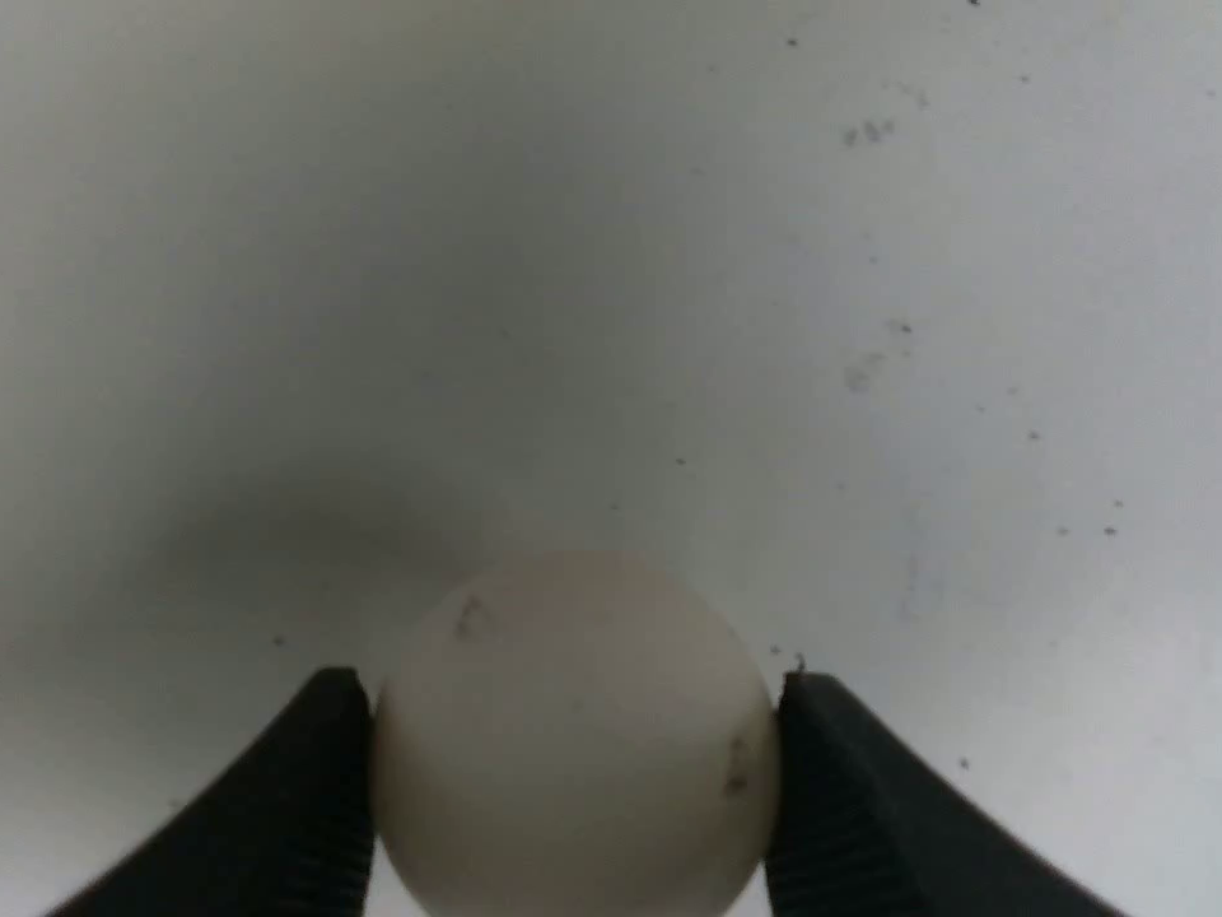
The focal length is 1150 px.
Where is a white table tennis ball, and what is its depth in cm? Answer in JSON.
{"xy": [579, 755], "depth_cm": 9.8}
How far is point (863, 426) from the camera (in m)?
0.149
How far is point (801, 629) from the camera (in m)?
0.144
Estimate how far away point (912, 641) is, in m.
0.148
